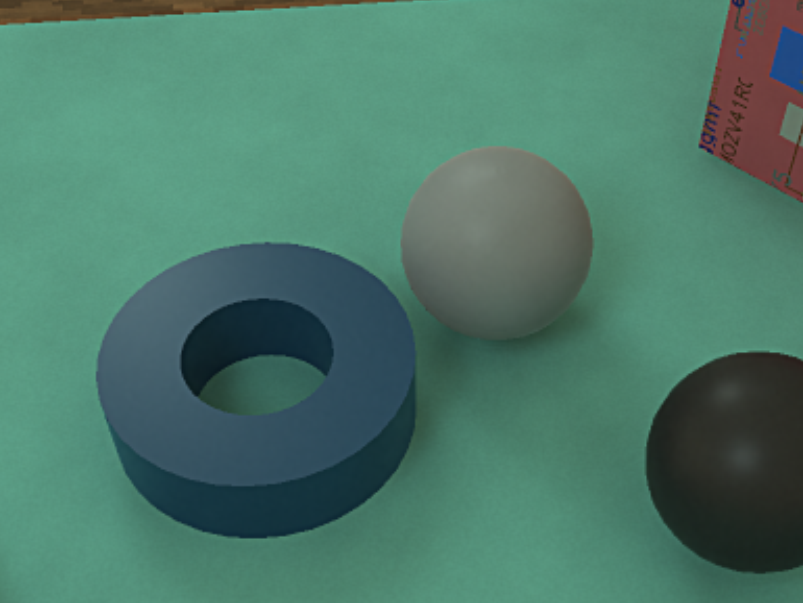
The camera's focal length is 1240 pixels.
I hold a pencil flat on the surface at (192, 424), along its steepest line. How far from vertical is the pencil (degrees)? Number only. 90
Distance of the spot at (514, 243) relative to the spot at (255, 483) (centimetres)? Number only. 7.2
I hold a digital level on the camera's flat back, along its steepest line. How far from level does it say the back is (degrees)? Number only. 43
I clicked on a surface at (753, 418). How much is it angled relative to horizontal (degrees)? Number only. 21
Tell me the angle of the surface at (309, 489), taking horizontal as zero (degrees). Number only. 90
